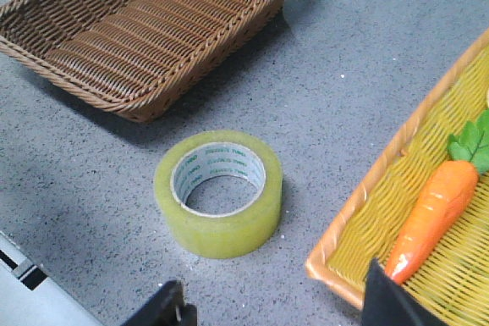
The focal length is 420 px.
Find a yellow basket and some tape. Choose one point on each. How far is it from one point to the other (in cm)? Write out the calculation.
Yellow basket: at (480, 279), depth ≈ 34.3 cm
Tape: at (221, 152), depth ≈ 39.1 cm
Difference across the image ≈ 24.3 cm
Depth difference = 39.1 - 34.3 = 4.8 cm
Distance = sqrt(difference across the image^2 + depth difference^2) = sqrt(24.3^2 + 4.8^2) = 24.8 cm
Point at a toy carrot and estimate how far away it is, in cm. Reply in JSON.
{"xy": [446, 194], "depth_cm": 35.1}
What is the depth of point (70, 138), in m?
0.448
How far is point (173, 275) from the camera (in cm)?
35.9
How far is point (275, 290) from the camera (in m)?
0.349
